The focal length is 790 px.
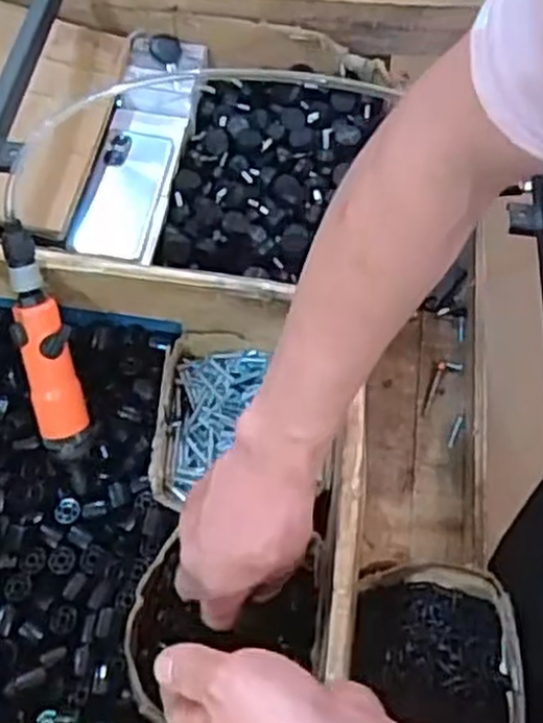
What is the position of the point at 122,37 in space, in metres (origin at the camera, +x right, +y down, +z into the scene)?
(-0.172, -0.372, 0.866)

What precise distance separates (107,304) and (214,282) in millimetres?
116

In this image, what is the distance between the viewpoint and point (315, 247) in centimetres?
48.1

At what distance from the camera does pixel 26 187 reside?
78.9 centimetres

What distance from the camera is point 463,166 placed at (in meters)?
0.420

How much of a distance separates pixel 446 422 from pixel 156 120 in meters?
0.450

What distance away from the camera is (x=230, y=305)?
669 mm

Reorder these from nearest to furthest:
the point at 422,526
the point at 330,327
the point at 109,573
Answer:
1. the point at 330,327
2. the point at 109,573
3. the point at 422,526

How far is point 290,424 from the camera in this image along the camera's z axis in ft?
1.707

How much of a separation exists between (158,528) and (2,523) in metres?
0.132

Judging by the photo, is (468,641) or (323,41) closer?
(468,641)

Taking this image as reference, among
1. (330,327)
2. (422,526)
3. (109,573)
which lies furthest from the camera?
(422,526)

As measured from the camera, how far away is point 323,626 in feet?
2.028

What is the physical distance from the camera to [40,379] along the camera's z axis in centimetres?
66.3

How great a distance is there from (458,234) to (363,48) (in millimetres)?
571

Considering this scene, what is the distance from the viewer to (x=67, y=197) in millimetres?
813

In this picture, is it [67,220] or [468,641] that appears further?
[67,220]

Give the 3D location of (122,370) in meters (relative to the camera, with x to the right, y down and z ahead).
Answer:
(-0.134, 0.007, 0.725)

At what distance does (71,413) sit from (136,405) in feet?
0.216

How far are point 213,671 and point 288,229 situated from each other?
446mm

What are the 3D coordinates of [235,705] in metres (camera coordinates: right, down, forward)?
(-0.018, 0.172, 0.441)

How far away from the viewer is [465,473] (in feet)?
2.614

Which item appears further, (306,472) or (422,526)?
(422,526)
